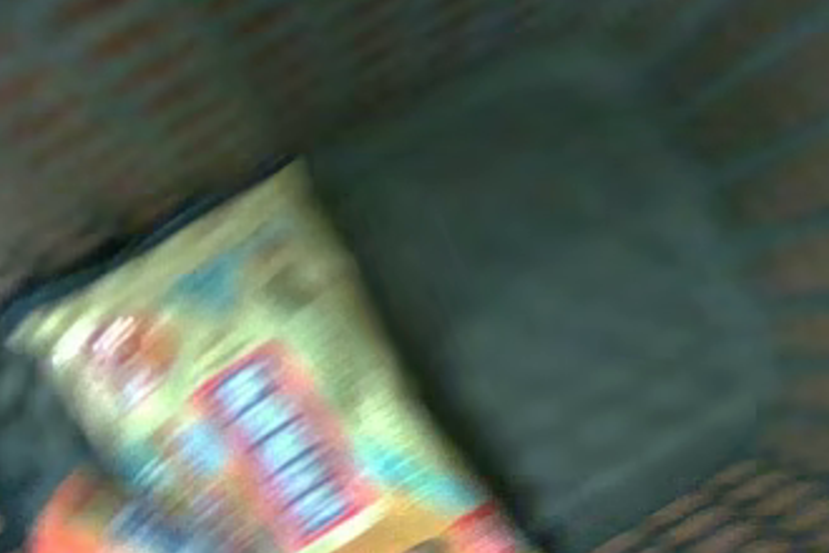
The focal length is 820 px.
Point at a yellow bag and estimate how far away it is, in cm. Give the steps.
Pixel: (217, 353)
Edges: (168, 509), (398, 369)
Span in pixels = √((398 - 168)² + (509 - 369)²) = 269 px
Physical span ≈ 11.4 cm
Distance from the camera = focal length × physical span / span in pixels = 820 × 11.4 / 269 = 34.8 cm
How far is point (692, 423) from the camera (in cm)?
41.2
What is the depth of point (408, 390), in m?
0.39
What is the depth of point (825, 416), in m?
0.37
